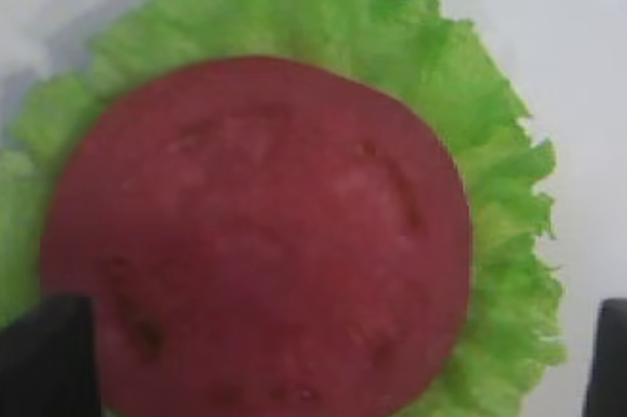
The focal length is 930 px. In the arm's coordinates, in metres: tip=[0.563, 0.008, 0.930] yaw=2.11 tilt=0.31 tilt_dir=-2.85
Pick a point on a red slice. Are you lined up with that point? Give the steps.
Red slice: at (262, 223)
Going straight down, the gripper lands at: (324, 290)
Offset right in the image ≈ -0.012 m
Offset up in the image ≈ 0.013 m
Image right, in the arm's axes = (cos(yaw), sin(yaw)) = (cos(2.11), sin(2.11)) = (-0.513, 0.858)
Image up, in the arm's axes = (-sin(yaw), cos(yaw)) = (-0.858, -0.513)
Move = offset right * image right + offset up * image up = -0.012 * (-0.513, 0.858) + 0.013 * (-0.858, -0.513) = (-0.005, -0.017) m
New position = tip + move = (0.563, 0.008) + (-0.005, -0.017) = (0.558, -0.009) m
Length of the move = sqrt((-0.005)^2 + (-0.017)^2) = 0.018 m
Lined up (within 0.02 m)? 0.018 < 0.02, so yes
